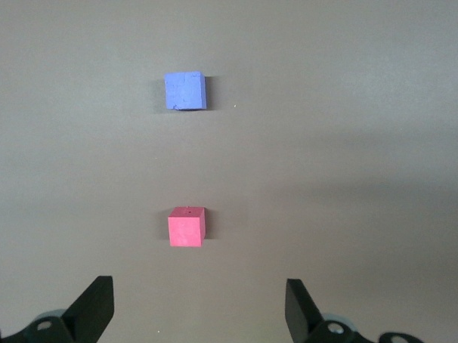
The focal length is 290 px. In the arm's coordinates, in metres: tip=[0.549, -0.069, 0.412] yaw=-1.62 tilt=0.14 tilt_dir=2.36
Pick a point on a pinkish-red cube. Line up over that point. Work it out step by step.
Pinkish-red cube: pixel (187, 219)
Spot straight below the gripper: (233, 175)
Offset right in the image ≈ -0.083 m
Offset up in the image ≈ -0.073 m
Image right, in the arm's axes = (cos(yaw), sin(yaw)) = (cos(-1.62), sin(-1.62)) = (-0.049, -0.999)
Image up, in the arm's axes = (-sin(yaw), cos(yaw)) = (0.999, -0.049)
Move = offset right · image right + offset up · image up = -0.083 · (-0.049, -0.999) + (-0.073) · (0.999, -0.049) = (-0.069, 0.086) m
Goal = tip + move = (0.549, -0.069) + (-0.069, 0.086) = (0.480, 0.017) m
Distance to move = √((-0.069)² + 0.086²) = 0.110 m
Already lined up (within 0.02 m)? 0.110 ≥ 0.02, so no
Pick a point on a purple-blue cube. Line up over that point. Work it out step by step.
Purple-blue cube: pixel (184, 87)
Spot straight below the gripper: (233, 175)
Offset right in the image ≈ -0.076 m
Offset up in the image ≈ 0.158 m
Image right, in the arm's axes = (cos(yaw), sin(yaw)) = (cos(-1.62), sin(-1.62)) = (-0.049, -0.999)
Image up, in the arm's axes = (-sin(yaw), cos(yaw)) = (0.999, -0.049)
Move = offset right · image right + offset up · image up = -0.076 · (-0.049, -0.999) + 0.158 · (0.999, -0.049) = (0.162, 0.068) m
Goal = tip + move = (0.549, -0.069) + (0.162, 0.068) = (0.711, -0.001) m
Distance to move = √(0.162² + 0.068²) = 0.176 m
Already lined up (within 0.02 m)? 0.176 ≥ 0.02, so no
